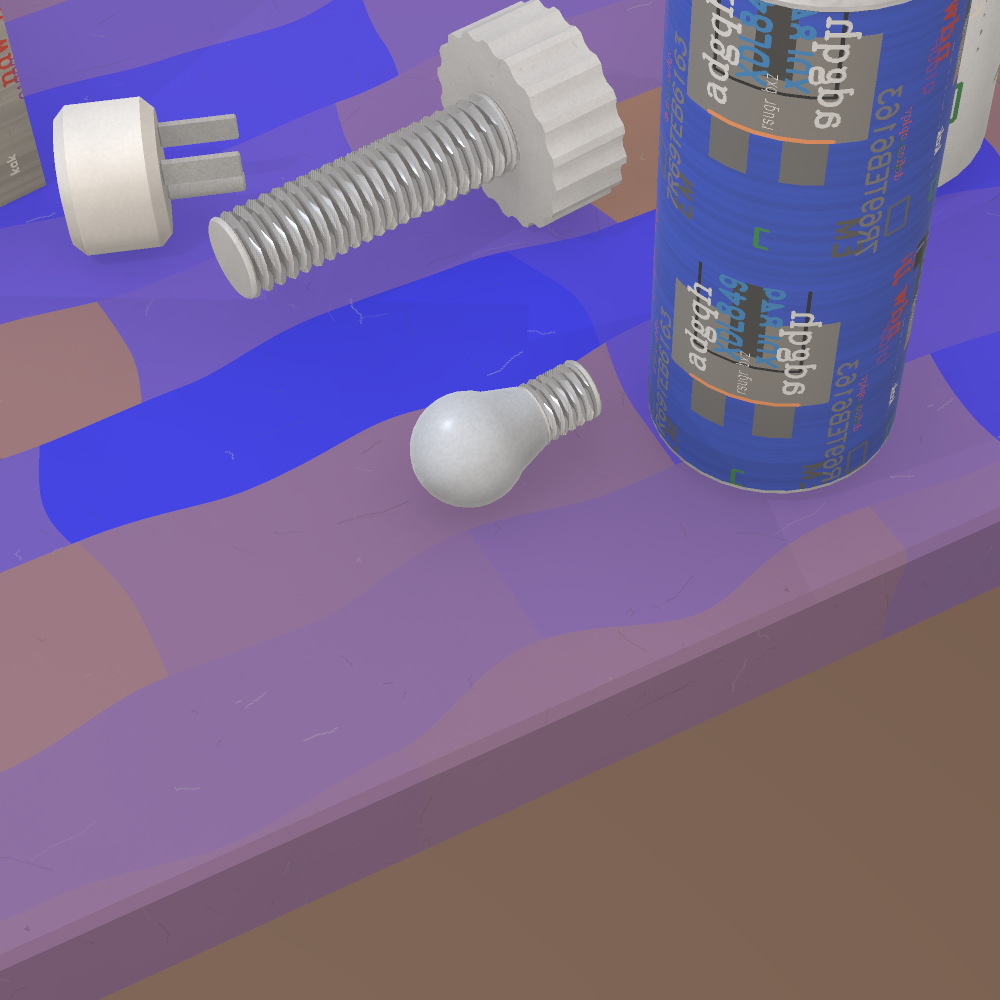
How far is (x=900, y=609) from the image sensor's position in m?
0.454

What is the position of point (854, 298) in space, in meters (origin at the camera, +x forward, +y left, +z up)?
(0.401, -0.066, 0.038)

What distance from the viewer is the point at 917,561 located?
17.40 inches

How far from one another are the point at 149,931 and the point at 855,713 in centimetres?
79.2

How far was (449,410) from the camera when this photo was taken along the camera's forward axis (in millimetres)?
435

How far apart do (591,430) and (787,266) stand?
0.081m

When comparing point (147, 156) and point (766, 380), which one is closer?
point (766, 380)

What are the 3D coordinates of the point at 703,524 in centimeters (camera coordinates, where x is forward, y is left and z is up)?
(44.5, -4.2, -0.5)

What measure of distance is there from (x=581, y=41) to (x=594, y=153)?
2.5 centimetres

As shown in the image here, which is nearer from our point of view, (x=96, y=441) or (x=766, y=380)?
(x=766, y=380)

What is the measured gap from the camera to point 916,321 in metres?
0.479

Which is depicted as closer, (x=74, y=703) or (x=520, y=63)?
(x=74, y=703)

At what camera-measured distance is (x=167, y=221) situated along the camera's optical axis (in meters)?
0.487

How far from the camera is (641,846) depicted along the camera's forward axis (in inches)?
43.48

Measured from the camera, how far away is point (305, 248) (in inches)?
18.20

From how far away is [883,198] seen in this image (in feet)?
1.256
